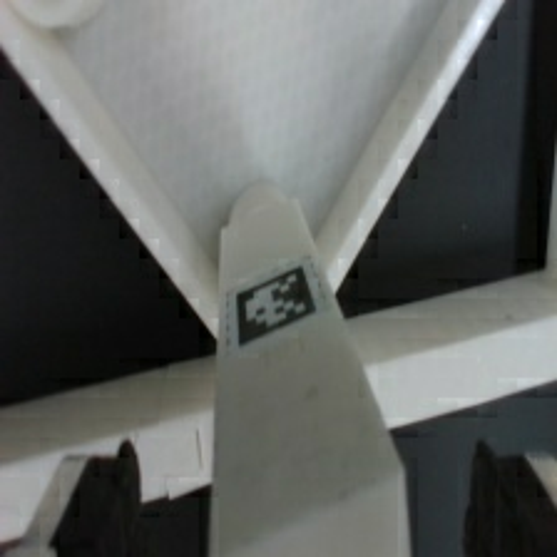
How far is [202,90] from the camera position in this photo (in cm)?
16.9

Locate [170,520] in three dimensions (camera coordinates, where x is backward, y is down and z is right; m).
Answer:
(-0.210, 0.074, -0.060)

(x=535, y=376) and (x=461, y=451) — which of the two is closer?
(x=535, y=376)

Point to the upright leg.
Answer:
(279,374)

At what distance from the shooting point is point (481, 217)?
201 mm

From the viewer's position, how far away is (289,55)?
172mm

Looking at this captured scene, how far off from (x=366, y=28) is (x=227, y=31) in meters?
0.061

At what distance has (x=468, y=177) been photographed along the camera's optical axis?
196 mm

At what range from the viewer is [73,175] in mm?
170

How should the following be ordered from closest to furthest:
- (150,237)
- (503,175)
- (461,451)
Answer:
(150,237) → (503,175) → (461,451)

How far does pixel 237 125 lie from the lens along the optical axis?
0.571 ft

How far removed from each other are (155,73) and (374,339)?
11.8 cm

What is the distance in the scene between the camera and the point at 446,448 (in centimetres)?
22.6

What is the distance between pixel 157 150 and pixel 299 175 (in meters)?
0.063

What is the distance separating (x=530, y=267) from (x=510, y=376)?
0.043 m

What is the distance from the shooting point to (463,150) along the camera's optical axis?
19.3 cm

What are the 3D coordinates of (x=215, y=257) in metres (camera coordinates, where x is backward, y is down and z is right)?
(-0.184, -0.004, -0.032)

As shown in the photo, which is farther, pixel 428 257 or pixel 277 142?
pixel 428 257
